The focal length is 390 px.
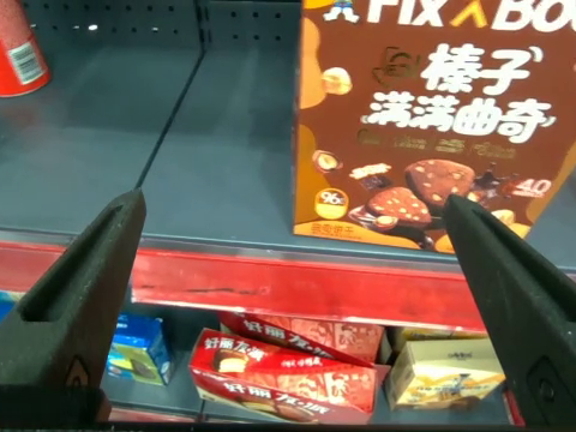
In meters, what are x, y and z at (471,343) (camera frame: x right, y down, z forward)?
(0.234, 0.165, 0.514)

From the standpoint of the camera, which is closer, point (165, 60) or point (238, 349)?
point (165, 60)

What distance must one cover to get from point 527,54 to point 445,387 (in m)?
0.471

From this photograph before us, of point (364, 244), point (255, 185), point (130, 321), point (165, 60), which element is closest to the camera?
point (364, 244)

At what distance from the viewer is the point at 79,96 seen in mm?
382

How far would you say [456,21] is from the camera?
0.152 metres

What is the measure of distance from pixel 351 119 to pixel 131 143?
0.218 m

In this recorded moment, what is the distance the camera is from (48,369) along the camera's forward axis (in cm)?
6.5

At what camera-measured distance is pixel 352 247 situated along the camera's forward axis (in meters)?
0.255

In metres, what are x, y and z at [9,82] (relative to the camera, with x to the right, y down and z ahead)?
(-0.275, -0.132, 0.372)

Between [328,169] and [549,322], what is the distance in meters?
0.149

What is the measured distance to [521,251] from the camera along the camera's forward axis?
96 mm

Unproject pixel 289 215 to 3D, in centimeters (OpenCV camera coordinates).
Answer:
(0.1, 0.0, 27.7)

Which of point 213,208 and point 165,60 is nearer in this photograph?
point 213,208

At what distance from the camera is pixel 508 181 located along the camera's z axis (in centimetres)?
20.6

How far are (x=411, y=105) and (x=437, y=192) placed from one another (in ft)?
0.194

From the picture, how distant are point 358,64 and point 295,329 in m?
0.438

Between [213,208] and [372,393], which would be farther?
[372,393]

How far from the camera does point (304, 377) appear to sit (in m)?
0.502

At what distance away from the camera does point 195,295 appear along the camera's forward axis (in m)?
0.268

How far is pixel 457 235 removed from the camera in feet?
0.382

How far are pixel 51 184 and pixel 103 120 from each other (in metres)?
0.087

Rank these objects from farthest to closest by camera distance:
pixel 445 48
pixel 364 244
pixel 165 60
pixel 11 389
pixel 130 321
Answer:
1. pixel 130 321
2. pixel 165 60
3. pixel 364 244
4. pixel 445 48
5. pixel 11 389
